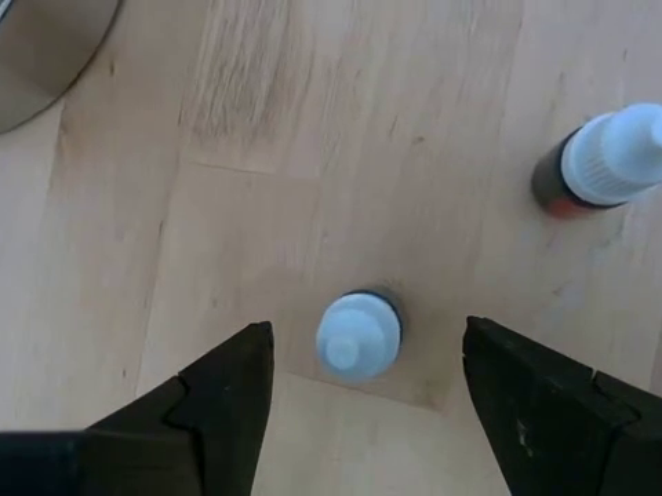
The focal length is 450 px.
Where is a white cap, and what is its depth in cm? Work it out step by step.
Pixel: (628, 150)
Endpoints: (608, 115), (649, 188)
Size in pixels = sqrt((649 - 608)^2 + (188 - 115)^2) = 84 px
Physical size: about 1.5 cm
Distance from the camera = focal length * physical size / size in pixels = 450 * 1.5 / 84 = 8.0 cm
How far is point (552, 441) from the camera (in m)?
0.071
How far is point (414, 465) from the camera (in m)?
0.126
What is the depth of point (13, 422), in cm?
15.6
